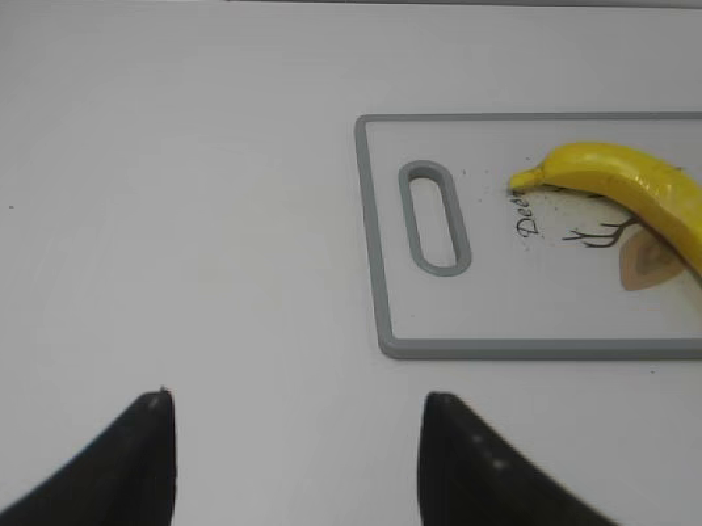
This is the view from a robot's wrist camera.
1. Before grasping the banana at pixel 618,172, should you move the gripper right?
Yes.
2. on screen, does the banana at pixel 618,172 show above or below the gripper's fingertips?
Above.
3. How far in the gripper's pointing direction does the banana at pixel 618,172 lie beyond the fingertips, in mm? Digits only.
338
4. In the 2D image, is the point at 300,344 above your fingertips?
Yes.
